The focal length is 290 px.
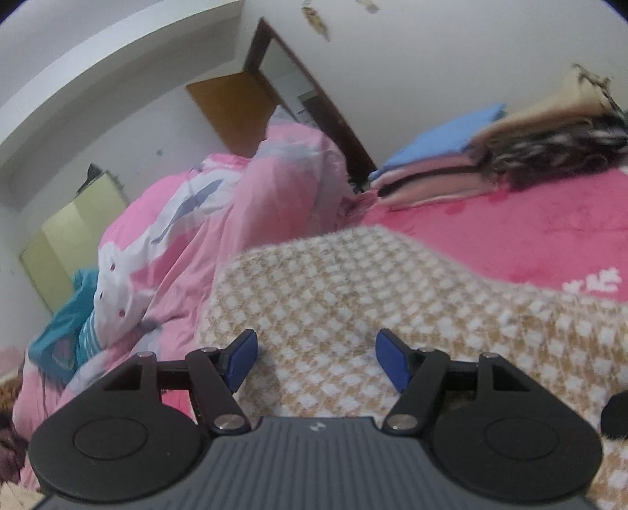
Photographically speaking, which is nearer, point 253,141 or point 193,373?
point 193,373

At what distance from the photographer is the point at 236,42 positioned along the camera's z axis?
218.4 cm

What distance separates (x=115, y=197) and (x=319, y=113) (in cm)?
180.9

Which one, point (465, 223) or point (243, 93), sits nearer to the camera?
point (465, 223)

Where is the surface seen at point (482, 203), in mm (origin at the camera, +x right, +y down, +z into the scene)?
(268, -104, 409)

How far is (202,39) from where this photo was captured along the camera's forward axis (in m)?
2.048

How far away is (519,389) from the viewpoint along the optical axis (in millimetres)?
64

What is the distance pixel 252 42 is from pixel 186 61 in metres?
0.752

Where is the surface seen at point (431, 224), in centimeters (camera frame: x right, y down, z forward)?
(19.4, -7.3, 46.4)

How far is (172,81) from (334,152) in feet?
8.269

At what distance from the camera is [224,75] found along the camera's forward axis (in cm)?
228.2

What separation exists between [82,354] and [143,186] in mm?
2093

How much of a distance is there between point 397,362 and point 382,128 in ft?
6.461

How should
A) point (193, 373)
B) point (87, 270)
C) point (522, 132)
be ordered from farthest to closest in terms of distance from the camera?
point (87, 270), point (522, 132), point (193, 373)

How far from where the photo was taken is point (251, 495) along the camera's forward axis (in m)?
0.038

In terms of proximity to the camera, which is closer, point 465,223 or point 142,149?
point 465,223

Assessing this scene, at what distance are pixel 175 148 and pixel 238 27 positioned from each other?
133.3 centimetres

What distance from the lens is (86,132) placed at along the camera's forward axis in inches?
75.11

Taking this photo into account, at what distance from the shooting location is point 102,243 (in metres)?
0.755

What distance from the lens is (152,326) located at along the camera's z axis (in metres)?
0.673

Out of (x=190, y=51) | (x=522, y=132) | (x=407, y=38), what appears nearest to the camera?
(x=522, y=132)

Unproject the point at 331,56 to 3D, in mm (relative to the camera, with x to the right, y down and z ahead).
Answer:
(105, -1429, 1598)

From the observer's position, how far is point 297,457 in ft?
0.158
